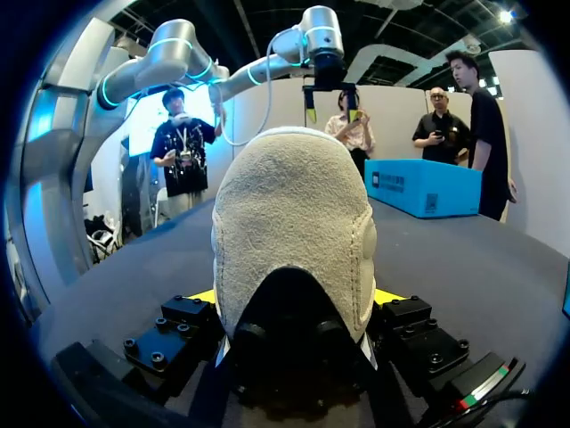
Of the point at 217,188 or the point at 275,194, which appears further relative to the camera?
the point at 217,188

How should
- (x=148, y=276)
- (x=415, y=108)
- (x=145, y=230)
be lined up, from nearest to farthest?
(x=148, y=276) < (x=415, y=108) < (x=145, y=230)

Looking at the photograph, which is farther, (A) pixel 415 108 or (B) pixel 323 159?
(A) pixel 415 108

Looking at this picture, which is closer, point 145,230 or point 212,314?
point 212,314

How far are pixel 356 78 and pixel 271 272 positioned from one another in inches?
210.12

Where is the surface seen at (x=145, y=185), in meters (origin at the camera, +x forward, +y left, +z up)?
(1.701, 1.843, 0.406)

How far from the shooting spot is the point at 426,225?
0.34 metres

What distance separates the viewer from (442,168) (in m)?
0.35

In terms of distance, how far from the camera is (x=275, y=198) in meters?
0.06

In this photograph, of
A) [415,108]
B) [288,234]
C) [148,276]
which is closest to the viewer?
[288,234]

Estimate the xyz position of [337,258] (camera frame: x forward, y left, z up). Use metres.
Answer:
(0.062, -0.014, -0.013)

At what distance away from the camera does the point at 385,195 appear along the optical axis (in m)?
0.55

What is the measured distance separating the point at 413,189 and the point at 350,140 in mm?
1267

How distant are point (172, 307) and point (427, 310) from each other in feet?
0.38

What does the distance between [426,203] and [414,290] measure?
0.31 m

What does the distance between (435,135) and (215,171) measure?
7.570 ft

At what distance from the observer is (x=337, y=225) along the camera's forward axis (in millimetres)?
64

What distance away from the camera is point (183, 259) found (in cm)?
22.3

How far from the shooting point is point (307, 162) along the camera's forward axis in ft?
0.20

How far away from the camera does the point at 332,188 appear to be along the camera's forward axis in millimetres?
64

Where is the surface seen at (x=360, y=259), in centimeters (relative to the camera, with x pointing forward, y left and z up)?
(6.5, -2.3, -1.5)

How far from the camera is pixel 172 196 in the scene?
114.8cm

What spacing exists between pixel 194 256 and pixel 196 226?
6.11 inches
